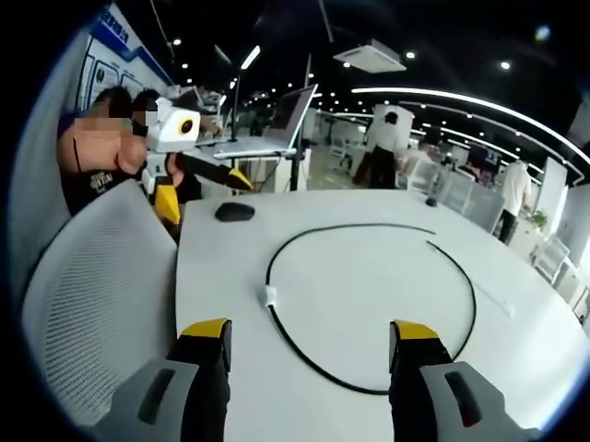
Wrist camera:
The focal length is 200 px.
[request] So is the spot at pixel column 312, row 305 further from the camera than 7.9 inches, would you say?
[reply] Yes
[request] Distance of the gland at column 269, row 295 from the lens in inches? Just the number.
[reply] 10
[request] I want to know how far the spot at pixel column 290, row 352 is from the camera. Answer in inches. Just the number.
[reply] 8
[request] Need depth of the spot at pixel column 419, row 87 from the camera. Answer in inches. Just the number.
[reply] 113
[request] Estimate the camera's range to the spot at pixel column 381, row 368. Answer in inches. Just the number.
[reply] 7
